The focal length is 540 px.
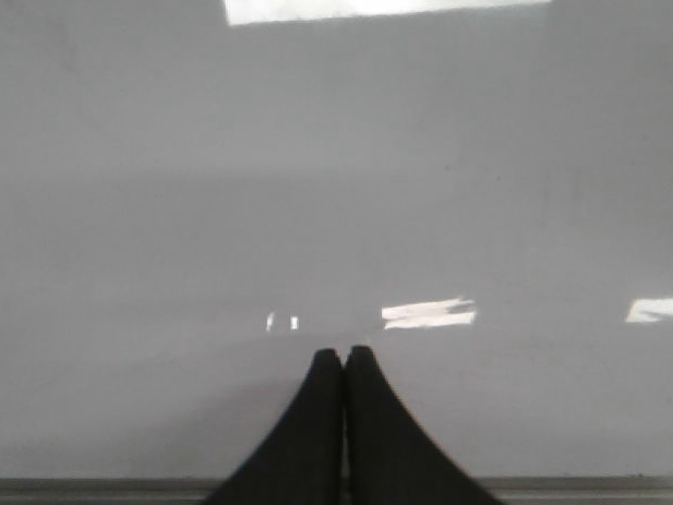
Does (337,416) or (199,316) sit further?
(199,316)

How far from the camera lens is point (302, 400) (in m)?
0.09

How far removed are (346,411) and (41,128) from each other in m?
0.11

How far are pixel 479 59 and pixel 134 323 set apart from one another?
0.12 m

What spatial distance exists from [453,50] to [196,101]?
0.07 metres

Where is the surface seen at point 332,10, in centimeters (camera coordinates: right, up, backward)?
(-0.1, 6.6, -14.5)

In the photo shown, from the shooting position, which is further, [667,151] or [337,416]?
[667,151]

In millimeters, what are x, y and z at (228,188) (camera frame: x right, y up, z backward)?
(-29, 17, -144)

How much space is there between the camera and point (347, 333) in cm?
14.6

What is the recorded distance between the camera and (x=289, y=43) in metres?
0.14

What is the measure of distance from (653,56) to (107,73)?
0.15 metres

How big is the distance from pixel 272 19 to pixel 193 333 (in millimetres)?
87

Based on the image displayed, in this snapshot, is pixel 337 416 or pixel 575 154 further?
pixel 575 154

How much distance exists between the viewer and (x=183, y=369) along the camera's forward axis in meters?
0.14

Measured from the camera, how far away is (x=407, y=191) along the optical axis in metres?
0.15

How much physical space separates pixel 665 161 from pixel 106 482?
6.87 inches

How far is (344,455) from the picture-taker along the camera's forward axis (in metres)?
0.10

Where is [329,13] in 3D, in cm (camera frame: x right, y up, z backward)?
(-0.2, 6.5, -14.5)

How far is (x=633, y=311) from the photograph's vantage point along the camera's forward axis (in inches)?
5.92

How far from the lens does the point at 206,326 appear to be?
145 millimetres

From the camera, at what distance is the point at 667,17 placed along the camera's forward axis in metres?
0.15
